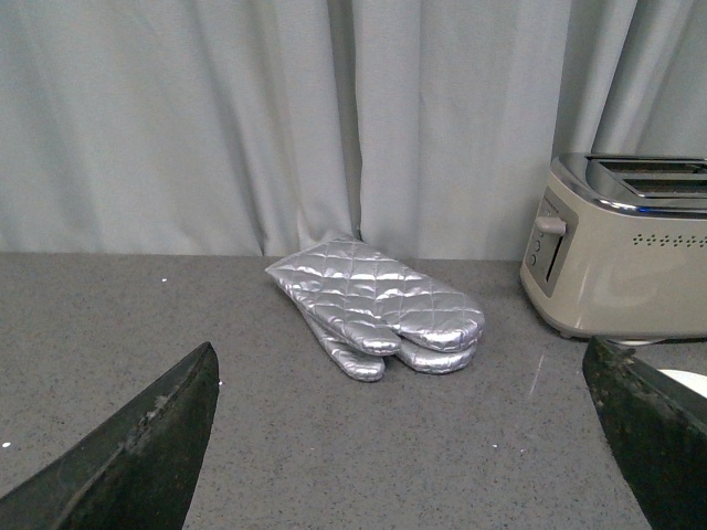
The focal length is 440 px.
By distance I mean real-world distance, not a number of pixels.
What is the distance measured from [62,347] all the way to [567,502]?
54.1cm

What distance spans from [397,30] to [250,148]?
242 mm

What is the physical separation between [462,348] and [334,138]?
0.31m

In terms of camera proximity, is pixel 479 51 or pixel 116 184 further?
pixel 116 184

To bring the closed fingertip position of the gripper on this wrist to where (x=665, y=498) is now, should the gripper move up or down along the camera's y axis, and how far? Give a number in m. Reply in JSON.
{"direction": "down", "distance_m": 0.021}

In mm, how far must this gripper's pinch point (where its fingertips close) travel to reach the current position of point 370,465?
325

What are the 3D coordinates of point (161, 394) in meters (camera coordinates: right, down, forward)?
(-0.034, 0.022, 0.078)

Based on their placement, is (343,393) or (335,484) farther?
(343,393)

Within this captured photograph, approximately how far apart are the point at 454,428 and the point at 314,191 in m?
0.36

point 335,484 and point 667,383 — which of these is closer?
point 667,383

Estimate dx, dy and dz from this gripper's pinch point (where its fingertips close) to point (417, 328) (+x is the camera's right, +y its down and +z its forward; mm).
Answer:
(60, 44, 385)

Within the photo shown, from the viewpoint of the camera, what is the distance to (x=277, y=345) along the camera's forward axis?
1.701 feet

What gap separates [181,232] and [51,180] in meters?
0.19

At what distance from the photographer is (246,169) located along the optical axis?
62.4 cm

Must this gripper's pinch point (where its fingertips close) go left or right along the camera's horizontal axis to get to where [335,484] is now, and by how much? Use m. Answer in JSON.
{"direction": "left", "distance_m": 0.025}

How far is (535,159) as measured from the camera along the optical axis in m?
0.59

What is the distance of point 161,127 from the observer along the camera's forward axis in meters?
0.58

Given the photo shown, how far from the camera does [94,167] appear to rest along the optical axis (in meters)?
0.61

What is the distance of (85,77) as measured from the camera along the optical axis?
54.7cm

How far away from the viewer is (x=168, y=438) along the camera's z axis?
0.08m

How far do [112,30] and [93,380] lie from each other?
405 mm

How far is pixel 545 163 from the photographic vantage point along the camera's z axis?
1.956ft

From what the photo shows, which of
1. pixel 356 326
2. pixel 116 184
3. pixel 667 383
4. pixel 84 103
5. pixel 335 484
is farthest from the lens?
pixel 116 184

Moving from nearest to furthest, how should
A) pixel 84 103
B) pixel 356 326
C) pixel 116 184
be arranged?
1. pixel 356 326
2. pixel 84 103
3. pixel 116 184

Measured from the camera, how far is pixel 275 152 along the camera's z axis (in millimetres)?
613

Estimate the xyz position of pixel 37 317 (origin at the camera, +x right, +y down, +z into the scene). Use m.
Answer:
(-0.394, 0.057, 0.544)

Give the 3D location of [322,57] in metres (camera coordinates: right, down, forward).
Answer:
(-0.037, -0.255, 0.523)
